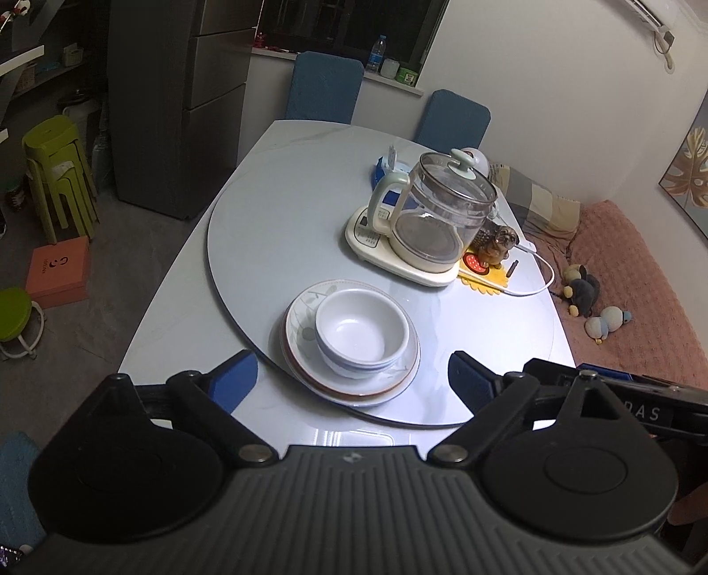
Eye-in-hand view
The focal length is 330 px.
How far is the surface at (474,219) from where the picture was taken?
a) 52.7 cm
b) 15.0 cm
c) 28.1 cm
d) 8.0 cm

a

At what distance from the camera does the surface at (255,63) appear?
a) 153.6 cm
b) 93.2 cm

a

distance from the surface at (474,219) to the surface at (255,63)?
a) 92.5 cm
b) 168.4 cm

b

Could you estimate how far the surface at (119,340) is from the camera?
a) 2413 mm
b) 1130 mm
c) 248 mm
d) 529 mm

b

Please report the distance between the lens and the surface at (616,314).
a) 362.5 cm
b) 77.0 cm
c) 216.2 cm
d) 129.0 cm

d

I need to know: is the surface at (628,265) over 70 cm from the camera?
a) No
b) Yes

b

